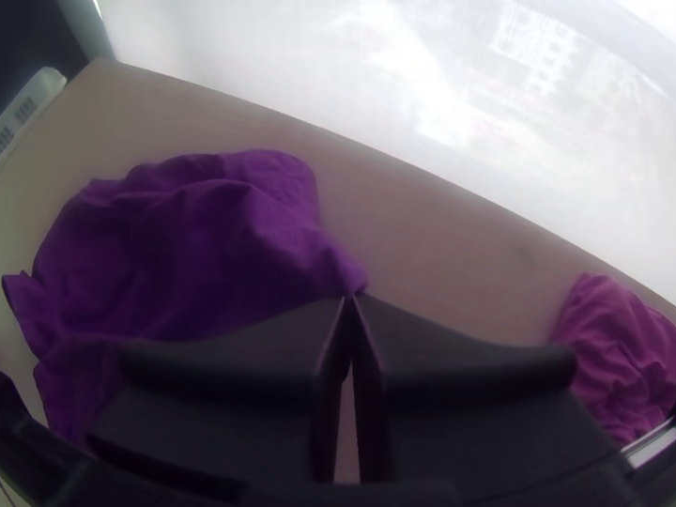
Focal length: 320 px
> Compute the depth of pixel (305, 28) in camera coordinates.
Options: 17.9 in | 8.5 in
17.9 in
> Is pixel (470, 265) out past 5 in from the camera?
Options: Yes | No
Yes
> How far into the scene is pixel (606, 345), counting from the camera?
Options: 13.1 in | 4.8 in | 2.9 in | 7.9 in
7.9 in
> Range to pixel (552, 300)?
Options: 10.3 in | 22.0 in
10.3 in
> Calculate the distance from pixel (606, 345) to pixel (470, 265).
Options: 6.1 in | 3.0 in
6.1 in
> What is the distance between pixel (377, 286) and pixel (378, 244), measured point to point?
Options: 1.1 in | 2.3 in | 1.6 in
1.6 in
